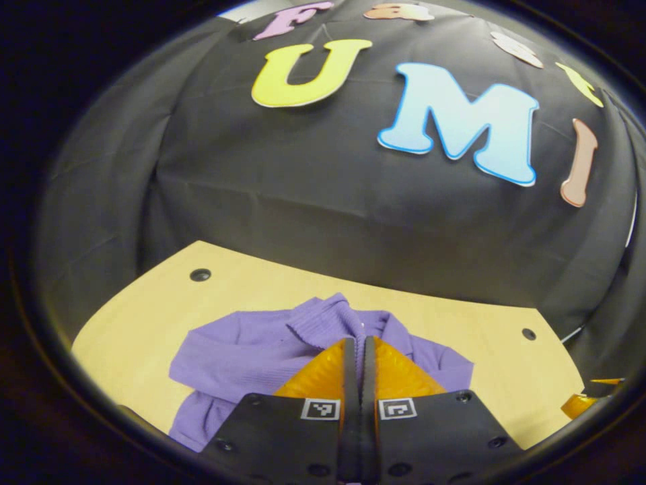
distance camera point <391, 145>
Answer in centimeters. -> 43.3 centimeters.
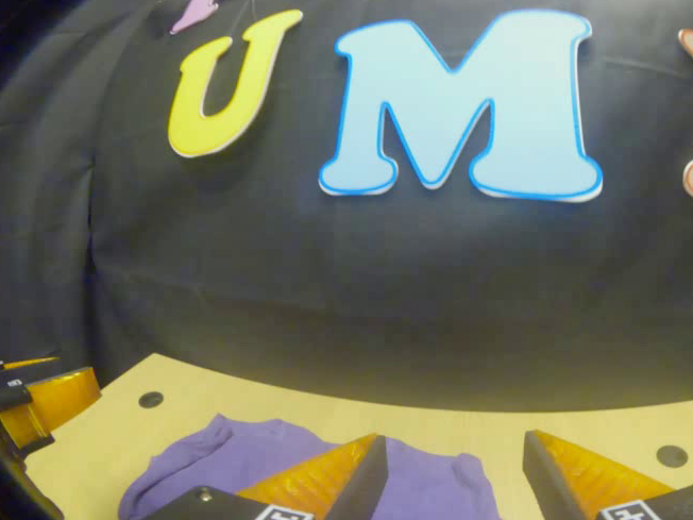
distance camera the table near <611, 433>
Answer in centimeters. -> 30.2 centimeters.
